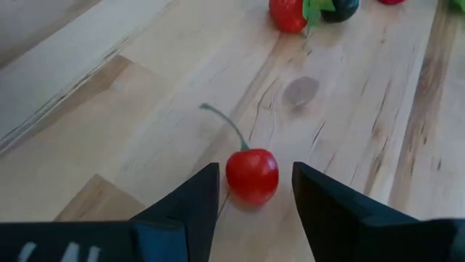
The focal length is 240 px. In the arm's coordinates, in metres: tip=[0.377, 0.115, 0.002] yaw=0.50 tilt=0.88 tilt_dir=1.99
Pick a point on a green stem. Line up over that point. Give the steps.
Green stem: pixel (243, 143)
Going straight down, the gripper lands at: (259, 173)
Offset right in the image ≈ -0.006 m
Offset up in the image ≈ 0.018 m
Image right, in the arm's axes = (cos(yaw), sin(yaw)) = (cos(0.50), sin(0.50)) = (0.878, 0.479)
Image up, in the arm's axes = (-sin(yaw), cos(yaw)) = (-0.479, 0.878)
Move = offset right × image right + offset up × image up = -0.006 × (0.878, 0.479) + 0.018 × (-0.479, 0.878) = (-0.014, 0.013) m
Target = tip + move = (0.377, 0.115) + (-0.014, 0.013) = (0.363, 0.128) m
Distance to move = √((-0.014)² + 0.013²) = 0.019 m
Already lined up (within 0.02 m)? 0.019 < 0.02, so yes
